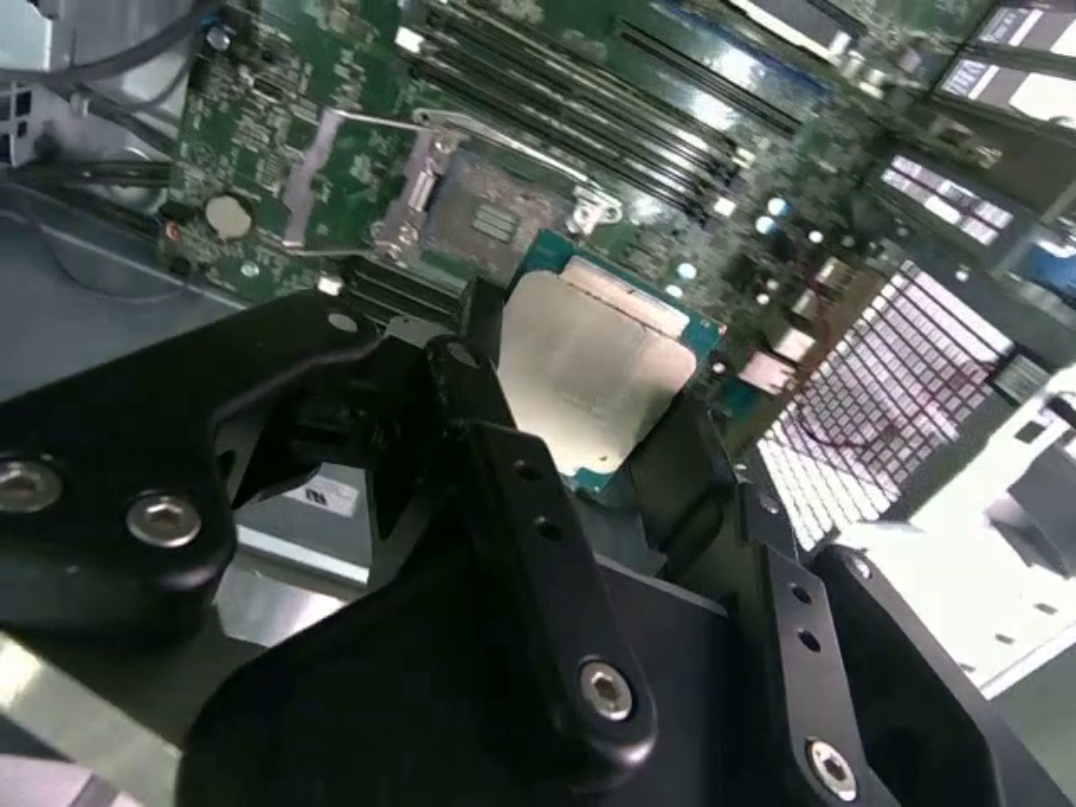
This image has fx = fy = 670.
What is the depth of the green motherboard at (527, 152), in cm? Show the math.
Real size ~ 30.9 cm
Edge pixels: (179, 133), (863, 172)
Size in the image = sqrt((863 - 179)**2 + (172 - 133)**2) = 685 px
Depth = focal length * real size / size in the image = 670 * 30.9 / 685 = 30.2 cm
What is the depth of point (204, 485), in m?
0.07
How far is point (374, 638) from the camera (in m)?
0.07
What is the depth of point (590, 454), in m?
0.16
